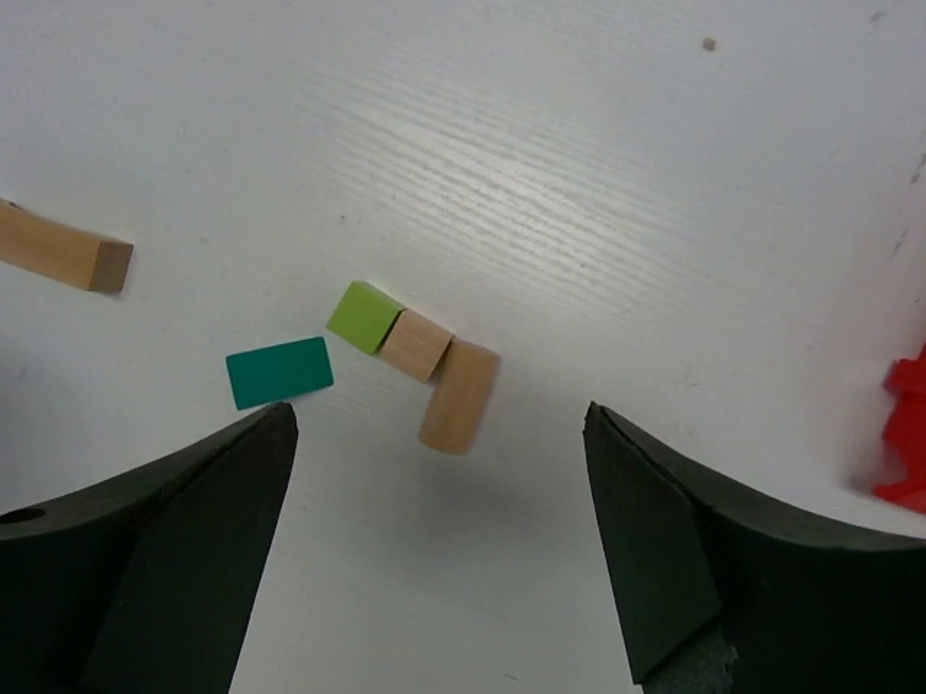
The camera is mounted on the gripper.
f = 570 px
**what's the side-to-side gap from the fingers to the teal block at (281, 372)**
The lateral move that lines the hand up with the teal block at (281, 372) is 3.2 inches to the left.

**hand lined up w/ the tan cube at (415, 346) to within 1.9 inches?**
nope

**Fingertips to the lime-green block at (365, 317), what's the distance?**
The distance from the fingertips to the lime-green block at (365, 317) is 4.6 inches.

**Say how far the tool tip is from the tan cylinder at (457, 404).**
The separation between the fingertips and the tan cylinder at (457, 404) measures 4.3 inches.

**How much farther forward along the approach axis is the teal block at (281, 372) than the fingertips?**
Along the gripper's pointing direction, the teal block at (281, 372) lies ahead of the fingertips by 3.2 inches.

**How far in the gripper's pointing direction does the tan cube at (415, 346) lie beyond the fingertips?**
Measured along the approach axis, the fingertips are short of the tan cube at (415, 346) by 3.3 inches.

